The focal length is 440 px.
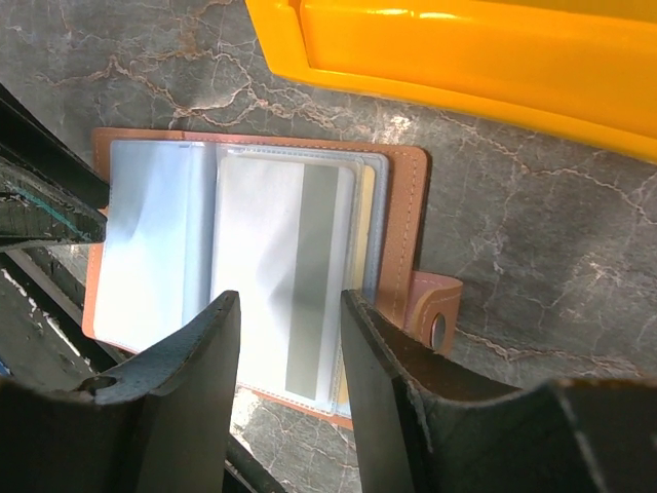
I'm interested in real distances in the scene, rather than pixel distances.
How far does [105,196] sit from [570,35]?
18.8cm

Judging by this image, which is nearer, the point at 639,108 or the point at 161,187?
the point at 639,108

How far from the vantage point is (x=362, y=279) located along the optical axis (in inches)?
6.08

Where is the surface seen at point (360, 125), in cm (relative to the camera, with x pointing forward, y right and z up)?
(15.4, 1.1, 4.2)

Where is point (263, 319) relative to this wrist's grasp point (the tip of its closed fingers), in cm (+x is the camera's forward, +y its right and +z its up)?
(2.0, -1.2, -1.0)

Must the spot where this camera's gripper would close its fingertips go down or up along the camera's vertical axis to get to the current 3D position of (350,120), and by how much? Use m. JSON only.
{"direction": "up", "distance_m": 0.062}

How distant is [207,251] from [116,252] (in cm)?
5.3

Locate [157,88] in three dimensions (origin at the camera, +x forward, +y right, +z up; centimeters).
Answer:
(19.0, -7.5, 6.9)

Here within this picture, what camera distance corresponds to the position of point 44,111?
0.223 m

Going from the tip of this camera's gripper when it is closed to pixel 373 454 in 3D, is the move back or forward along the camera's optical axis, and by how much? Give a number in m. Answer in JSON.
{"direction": "back", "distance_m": 0.059}

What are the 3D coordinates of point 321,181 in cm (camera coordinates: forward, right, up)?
(15.4, -0.3, 2.3)

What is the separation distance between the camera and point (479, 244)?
0.469ft

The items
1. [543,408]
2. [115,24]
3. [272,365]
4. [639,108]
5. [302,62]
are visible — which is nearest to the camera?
[543,408]

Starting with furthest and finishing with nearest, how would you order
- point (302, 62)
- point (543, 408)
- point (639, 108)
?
1. point (302, 62)
2. point (639, 108)
3. point (543, 408)

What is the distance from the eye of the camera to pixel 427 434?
5.5 cm

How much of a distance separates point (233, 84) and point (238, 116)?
1.3 centimetres

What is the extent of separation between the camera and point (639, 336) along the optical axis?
0.423 feet

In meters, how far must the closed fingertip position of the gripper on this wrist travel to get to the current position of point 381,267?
0.033

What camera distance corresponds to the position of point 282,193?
16.1 centimetres

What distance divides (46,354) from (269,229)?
17.9 cm

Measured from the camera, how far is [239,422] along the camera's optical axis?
19.2cm

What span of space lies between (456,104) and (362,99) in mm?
48

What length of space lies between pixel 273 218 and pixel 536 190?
0.087 meters

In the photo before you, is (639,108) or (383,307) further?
(383,307)

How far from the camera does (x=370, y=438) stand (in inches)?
3.66

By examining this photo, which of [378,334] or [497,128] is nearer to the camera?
[378,334]

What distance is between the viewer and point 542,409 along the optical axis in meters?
0.036
